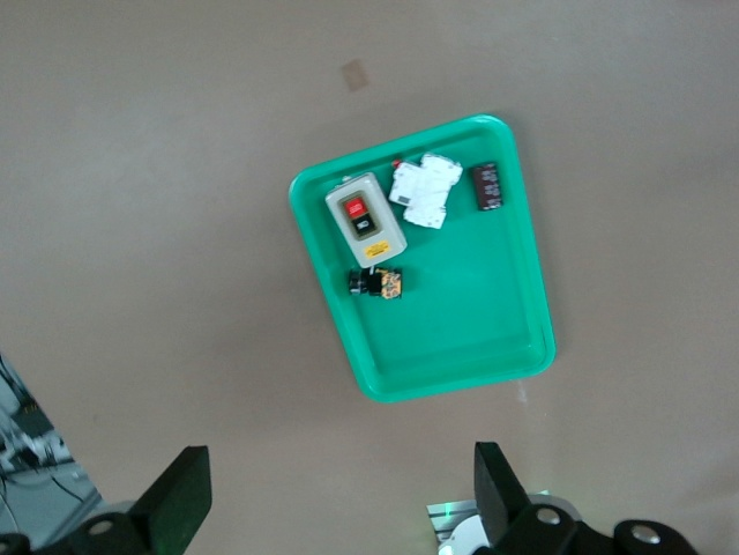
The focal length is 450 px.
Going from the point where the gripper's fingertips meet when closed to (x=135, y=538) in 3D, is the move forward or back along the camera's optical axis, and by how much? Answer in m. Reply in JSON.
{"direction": "back", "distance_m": 0.065}

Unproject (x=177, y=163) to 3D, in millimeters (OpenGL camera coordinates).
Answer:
(-248, 150, -563)

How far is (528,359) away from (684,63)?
36.8 centimetres

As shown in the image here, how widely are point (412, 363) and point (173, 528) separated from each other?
20.28 inches

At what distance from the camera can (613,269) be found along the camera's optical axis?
541mm

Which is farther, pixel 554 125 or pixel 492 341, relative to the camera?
pixel 492 341

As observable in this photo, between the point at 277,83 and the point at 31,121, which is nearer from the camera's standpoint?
the point at 277,83

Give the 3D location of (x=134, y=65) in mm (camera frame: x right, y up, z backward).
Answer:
(-282, 257, -525)

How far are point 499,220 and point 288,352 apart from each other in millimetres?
342

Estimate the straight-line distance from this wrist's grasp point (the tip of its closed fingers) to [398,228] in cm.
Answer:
38.8

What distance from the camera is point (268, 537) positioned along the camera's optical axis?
0.793 metres

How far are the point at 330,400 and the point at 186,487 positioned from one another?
0.547 m

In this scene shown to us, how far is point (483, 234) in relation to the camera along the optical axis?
54.4cm

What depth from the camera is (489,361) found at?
600mm

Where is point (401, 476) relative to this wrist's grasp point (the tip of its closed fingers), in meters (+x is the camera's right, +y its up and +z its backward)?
(0.055, -0.244, -0.539)

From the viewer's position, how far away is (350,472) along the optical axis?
2.338 feet

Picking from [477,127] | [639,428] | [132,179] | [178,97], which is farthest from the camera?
[639,428]

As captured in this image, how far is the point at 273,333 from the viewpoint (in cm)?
63.6

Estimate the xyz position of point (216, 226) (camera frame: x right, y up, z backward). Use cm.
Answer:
(-20.6, 7.4, -58.6)

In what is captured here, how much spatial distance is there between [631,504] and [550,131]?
1.850 ft

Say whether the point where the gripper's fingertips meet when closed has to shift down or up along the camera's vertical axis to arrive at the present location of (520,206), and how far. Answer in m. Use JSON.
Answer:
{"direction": "up", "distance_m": 0.148}

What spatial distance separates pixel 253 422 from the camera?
0.700 m

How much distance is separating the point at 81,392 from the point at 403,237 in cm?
59.6

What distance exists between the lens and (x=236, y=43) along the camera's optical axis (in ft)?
1.648

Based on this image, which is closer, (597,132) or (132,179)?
(597,132)

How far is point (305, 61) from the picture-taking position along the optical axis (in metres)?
0.500

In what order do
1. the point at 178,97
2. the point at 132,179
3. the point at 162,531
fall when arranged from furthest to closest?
1. the point at 132,179
2. the point at 178,97
3. the point at 162,531
